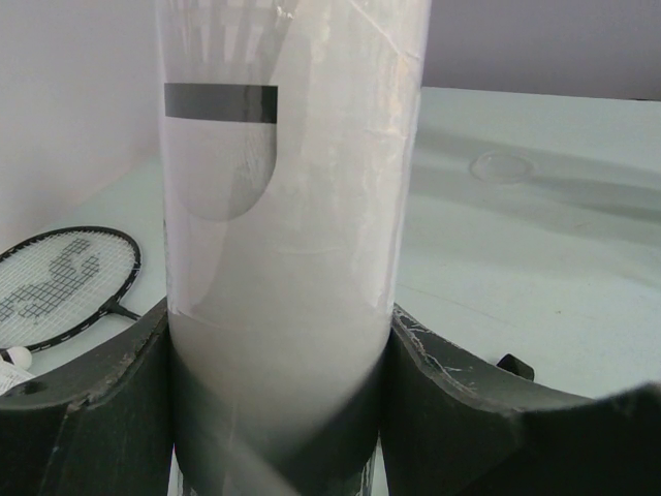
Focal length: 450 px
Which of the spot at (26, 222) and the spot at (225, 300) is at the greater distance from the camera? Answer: the spot at (26, 222)
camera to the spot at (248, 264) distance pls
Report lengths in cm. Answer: 8 cm
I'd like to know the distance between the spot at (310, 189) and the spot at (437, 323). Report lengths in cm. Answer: 32 cm
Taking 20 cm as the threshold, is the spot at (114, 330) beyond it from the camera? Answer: yes
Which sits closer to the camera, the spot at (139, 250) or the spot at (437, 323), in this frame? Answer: the spot at (437, 323)
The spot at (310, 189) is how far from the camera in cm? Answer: 8 cm
